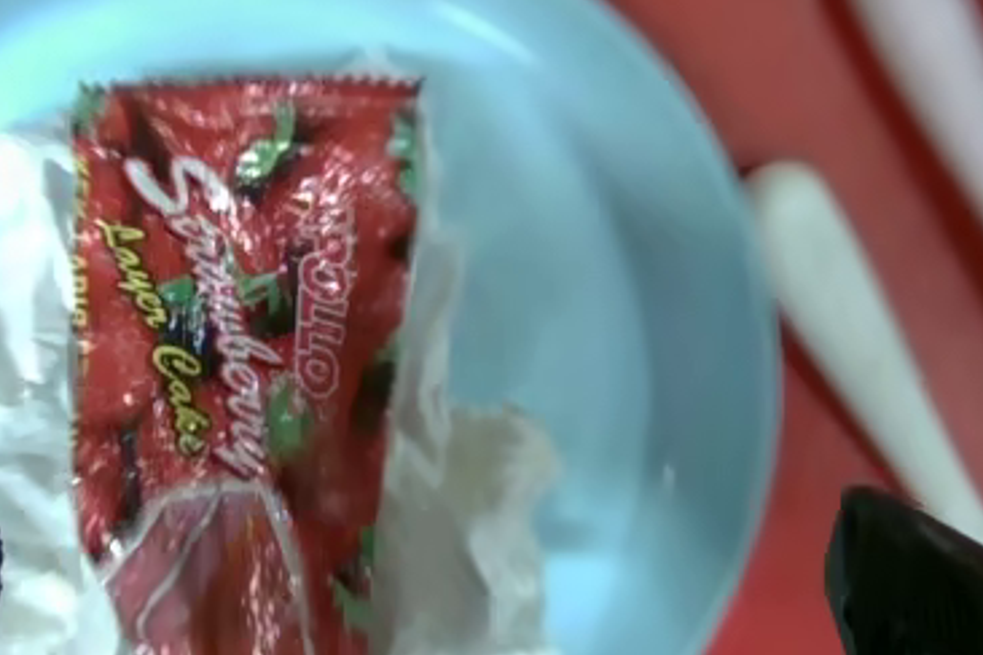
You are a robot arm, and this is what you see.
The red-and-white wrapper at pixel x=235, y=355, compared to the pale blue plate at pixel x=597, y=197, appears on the left side in the image.
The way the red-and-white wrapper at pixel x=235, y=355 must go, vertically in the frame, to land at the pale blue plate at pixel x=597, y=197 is up.
